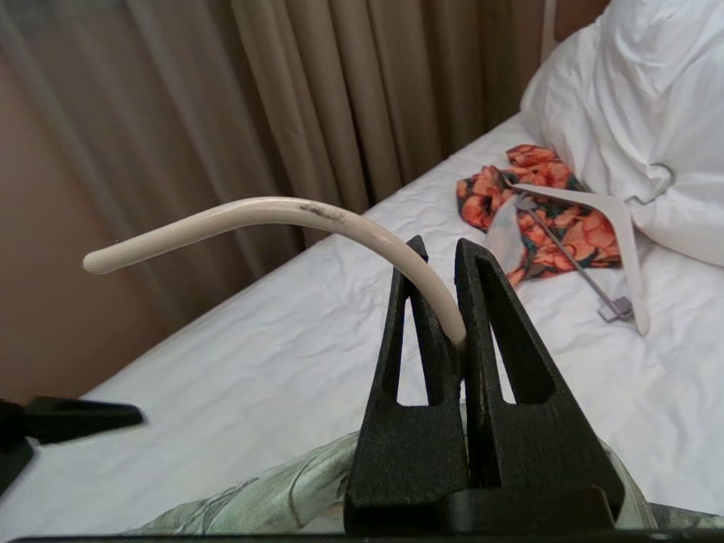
<question>hey which is further back, point (154,154) or point (159,446)
1. point (154,154)
2. point (159,446)</question>
<answer>1</answer>
<question>hey which is further back, point (225,464) or point (349,301)
1. point (225,464)
2. point (349,301)</question>
<answer>2</answer>
<question>hey which is further back, point (407,225) or point (722,348)
1. point (722,348)
2. point (407,225)</question>
<answer>2</answer>
<question>Tell me the distance from the camera to point (145,446).
1. 3280 millimeters
2. 6910 millimeters
3. 739 millimeters
4. 1557 millimeters</question>
<answer>3</answer>
<question>Please estimate how far point (407,225) lies from point (349,301).
1. 501 millimeters
2. 254 millimeters
3. 128 millimeters
4. 990 millimeters</question>
<answer>2</answer>
